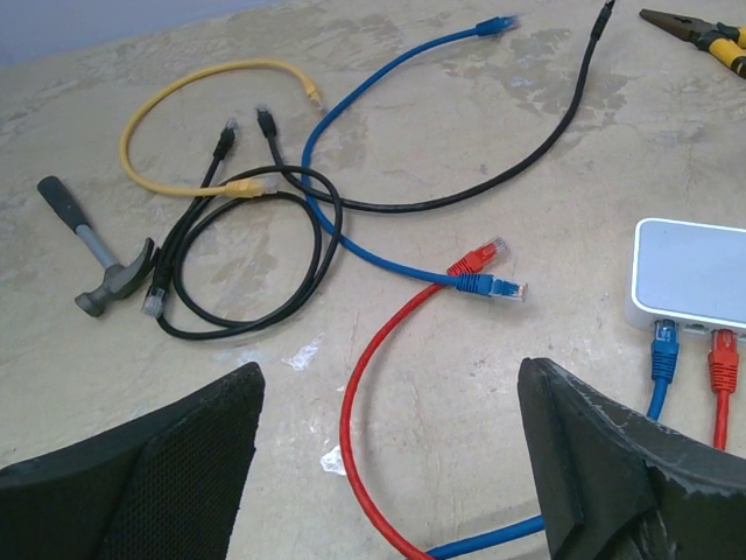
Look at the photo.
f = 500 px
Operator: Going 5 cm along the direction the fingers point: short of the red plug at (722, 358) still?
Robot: Yep
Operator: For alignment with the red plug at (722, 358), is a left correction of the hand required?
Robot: Nope
